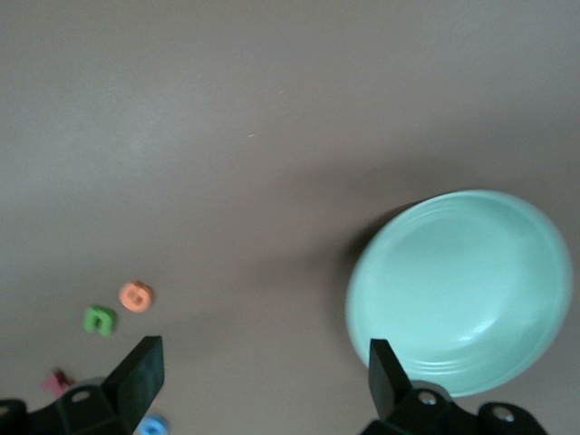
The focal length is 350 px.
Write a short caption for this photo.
A robot gripper hovers over a grey surface with a turquoise dish and a few small colourful pieces.

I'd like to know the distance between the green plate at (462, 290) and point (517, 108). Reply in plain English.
170mm or so.

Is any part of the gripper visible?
Yes, two black jaws.

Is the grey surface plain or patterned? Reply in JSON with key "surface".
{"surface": "plain"}

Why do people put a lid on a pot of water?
A lid traps heat and steam, so the water boils faster.

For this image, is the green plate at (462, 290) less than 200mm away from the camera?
No.

